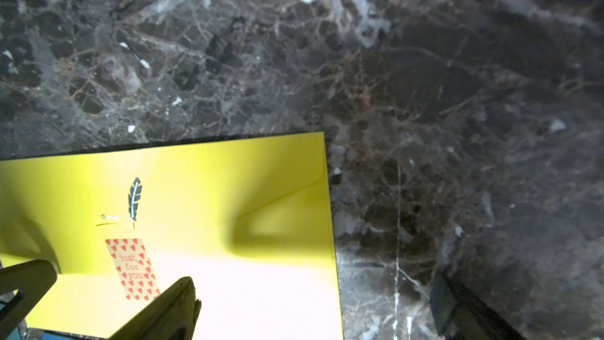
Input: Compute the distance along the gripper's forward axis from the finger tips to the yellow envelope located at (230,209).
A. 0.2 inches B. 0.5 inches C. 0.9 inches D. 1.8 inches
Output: C
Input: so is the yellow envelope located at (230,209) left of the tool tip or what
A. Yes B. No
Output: A
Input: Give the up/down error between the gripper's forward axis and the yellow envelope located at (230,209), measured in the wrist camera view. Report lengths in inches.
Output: up 0.6 inches
